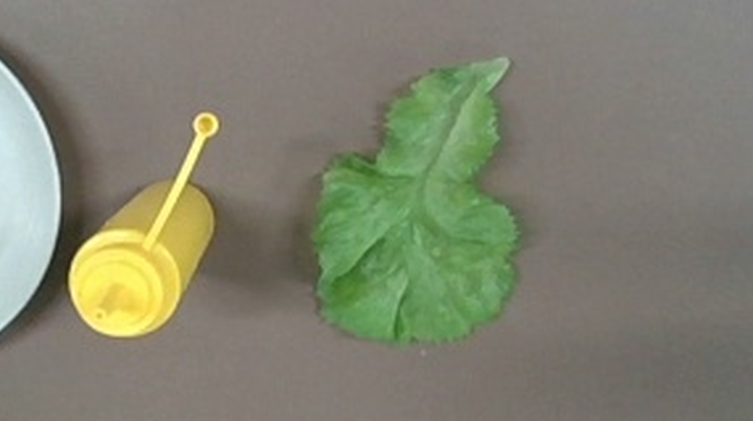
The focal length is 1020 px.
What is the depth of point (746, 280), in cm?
57.3
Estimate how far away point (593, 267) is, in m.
0.57
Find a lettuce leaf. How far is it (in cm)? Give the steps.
Location: (414, 248)
Edges: (408, 89), (421, 341)
Apparent span = √((421 − 408)² + (341 − 89)²) = 252 px
Actual span ≈ 14.2 cm
Depth = focal length × actual span / apparent span = 1020 × 14.2 / 252 = 57.5 cm
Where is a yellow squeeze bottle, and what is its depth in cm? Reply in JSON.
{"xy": [130, 274], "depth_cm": 41.8}
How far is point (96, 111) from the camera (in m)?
0.56
